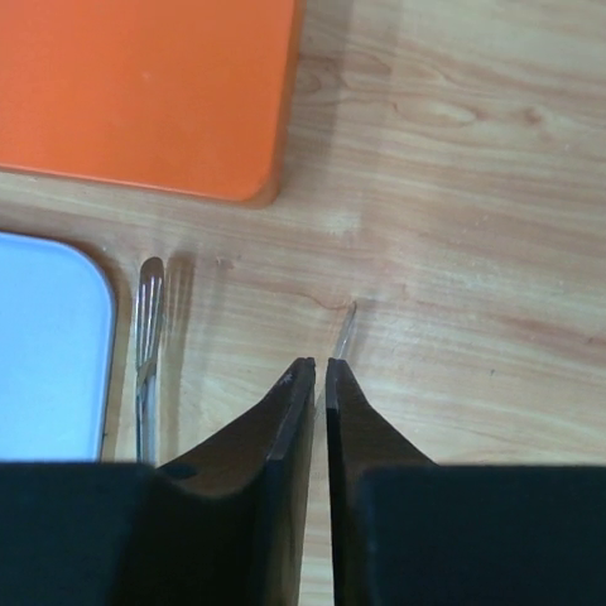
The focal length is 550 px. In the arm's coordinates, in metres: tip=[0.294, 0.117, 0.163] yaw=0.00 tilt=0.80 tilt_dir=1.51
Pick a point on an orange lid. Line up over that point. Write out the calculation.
Orange lid: at (118, 91)
Going straight down, the gripper lands at: (317, 318)
Offset right in the picture ~ -0.079 m
Offset up in the picture ~ 0.098 m
Picture right, in the arm's axes = (cos(yaw), sin(yaw)) = (cos(0.00), sin(0.00)) = (1.000, 0.000)
Picture up, in the arm's axes = (-sin(yaw), cos(yaw)) = (0.000, 1.000)
Move = offset right * picture right + offset up * picture up = -0.079 * (1.000, 0.000) + 0.098 * (0.000, 1.000) = (-0.079, 0.098) m
Target = tip + move = (0.294, 0.117) + (-0.079, 0.098) = (0.215, 0.215) m
Length of the move = sqrt((-0.079)**2 + 0.098**2) = 0.126 m
Lined up to begin with (within 0.02 m)? 0.126 >= 0.02, so no
